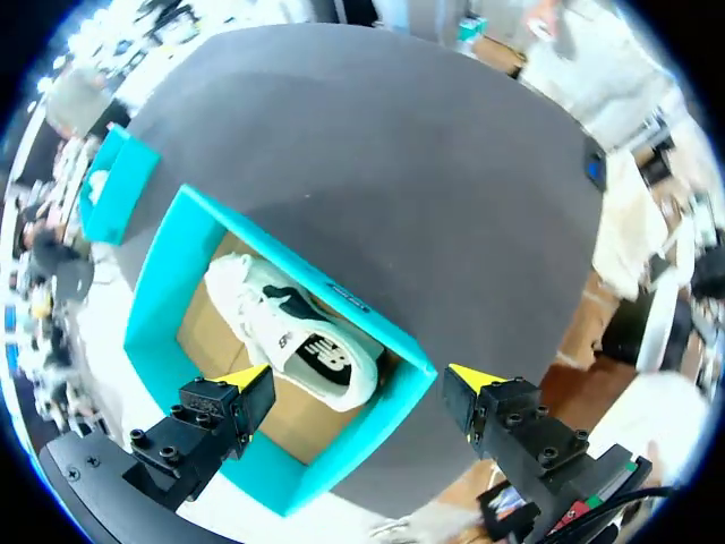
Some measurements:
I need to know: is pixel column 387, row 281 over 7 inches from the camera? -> Yes.
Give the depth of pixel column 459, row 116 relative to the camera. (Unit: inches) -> 13.7
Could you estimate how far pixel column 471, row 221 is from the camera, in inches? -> 13.1
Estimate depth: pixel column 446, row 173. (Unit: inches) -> 13.5
